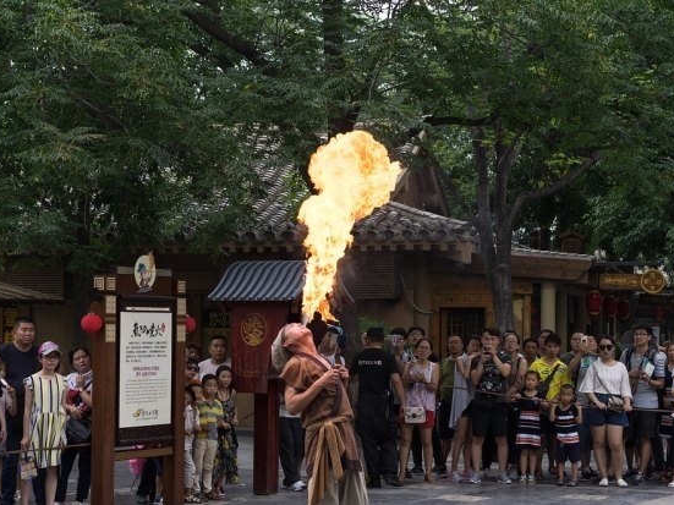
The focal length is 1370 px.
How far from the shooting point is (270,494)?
15.3 m

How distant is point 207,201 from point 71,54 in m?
3.28

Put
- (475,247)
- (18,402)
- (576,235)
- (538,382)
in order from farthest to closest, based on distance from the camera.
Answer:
(576,235) → (475,247) → (538,382) → (18,402)

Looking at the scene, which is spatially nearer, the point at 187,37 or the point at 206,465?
the point at 206,465

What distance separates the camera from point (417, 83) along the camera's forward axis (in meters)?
17.9

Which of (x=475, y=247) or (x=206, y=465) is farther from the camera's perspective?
(x=475, y=247)

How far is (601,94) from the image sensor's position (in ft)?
58.2

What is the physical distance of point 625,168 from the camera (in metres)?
19.3

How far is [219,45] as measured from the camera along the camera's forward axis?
1911 cm

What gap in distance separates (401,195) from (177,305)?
12.5 m

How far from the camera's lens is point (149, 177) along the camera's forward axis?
59.6 ft

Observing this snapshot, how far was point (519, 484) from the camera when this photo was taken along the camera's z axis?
16460 mm

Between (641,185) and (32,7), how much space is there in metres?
8.92

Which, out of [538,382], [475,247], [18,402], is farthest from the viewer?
[475,247]

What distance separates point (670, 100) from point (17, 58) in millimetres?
9438

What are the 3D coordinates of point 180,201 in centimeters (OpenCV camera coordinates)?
(-207, -68, 1811)

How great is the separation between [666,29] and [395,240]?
552cm

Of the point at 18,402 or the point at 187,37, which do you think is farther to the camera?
the point at 187,37

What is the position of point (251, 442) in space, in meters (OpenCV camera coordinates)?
(-1.42, 3.14, 22.71)

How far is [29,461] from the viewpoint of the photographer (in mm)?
13054

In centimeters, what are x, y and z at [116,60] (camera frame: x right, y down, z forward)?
(-254, -221, 1576)

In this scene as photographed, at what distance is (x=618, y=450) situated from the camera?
16.4 metres

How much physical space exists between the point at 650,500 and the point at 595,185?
48.7 ft
